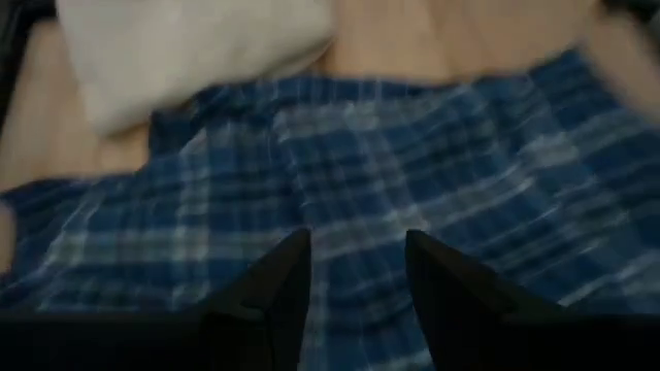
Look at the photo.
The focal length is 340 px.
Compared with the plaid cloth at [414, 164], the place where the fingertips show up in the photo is lower.
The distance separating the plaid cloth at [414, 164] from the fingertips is 20 cm.
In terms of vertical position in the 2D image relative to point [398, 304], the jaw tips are further up.
